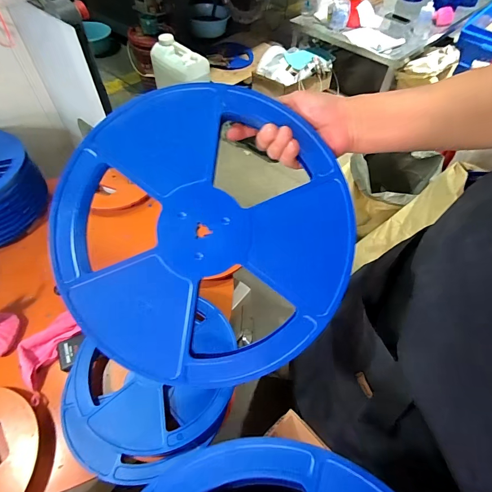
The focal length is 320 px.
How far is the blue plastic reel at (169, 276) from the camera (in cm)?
34.9
